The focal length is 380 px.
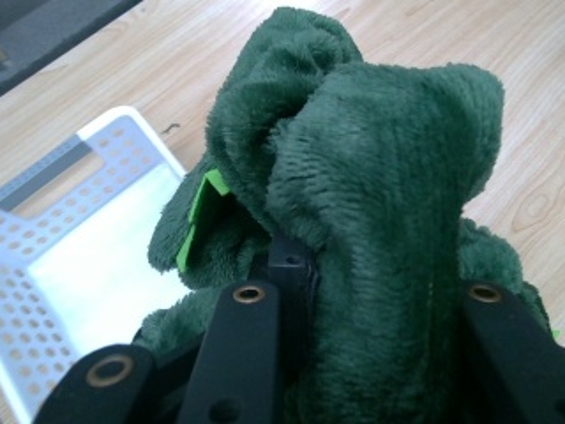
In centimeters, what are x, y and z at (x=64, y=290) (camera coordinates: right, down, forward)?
(-18.9, 6.8, 34.4)

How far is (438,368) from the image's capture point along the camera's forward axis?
66 millimetres

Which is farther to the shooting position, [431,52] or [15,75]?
[15,75]

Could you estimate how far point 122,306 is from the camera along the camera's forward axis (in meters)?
0.331

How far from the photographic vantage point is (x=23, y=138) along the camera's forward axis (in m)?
0.411

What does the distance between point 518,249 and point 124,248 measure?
1.106ft

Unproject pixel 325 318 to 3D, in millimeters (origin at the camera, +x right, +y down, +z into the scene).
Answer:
(9, 21, 74)

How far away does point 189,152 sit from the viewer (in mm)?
377

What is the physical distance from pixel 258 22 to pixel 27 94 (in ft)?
0.866

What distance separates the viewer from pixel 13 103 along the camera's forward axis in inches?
16.91

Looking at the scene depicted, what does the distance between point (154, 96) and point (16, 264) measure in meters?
0.202

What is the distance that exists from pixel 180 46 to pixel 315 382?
1.409ft

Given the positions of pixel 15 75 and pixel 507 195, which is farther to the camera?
pixel 15 75

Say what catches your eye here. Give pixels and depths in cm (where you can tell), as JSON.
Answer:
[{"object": "towel", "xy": [373, 221], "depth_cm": 6.5}, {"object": "bright green tag", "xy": [198, 216]}, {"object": "white perforated basket", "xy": [37, 265], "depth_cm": 35.4}]

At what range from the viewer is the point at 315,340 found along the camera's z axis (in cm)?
7.5

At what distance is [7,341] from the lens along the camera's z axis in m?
0.271

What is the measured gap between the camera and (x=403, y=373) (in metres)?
0.063

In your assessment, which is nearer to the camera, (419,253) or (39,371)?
(419,253)
